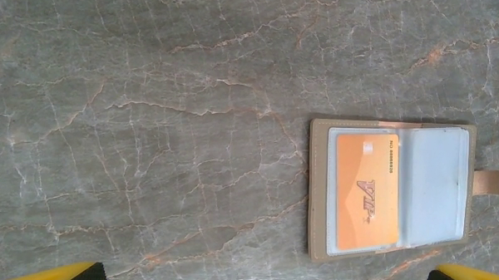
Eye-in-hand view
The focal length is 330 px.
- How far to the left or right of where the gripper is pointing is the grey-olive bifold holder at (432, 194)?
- Right: 13.4 cm
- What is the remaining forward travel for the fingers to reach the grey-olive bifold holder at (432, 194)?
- 15.6 cm
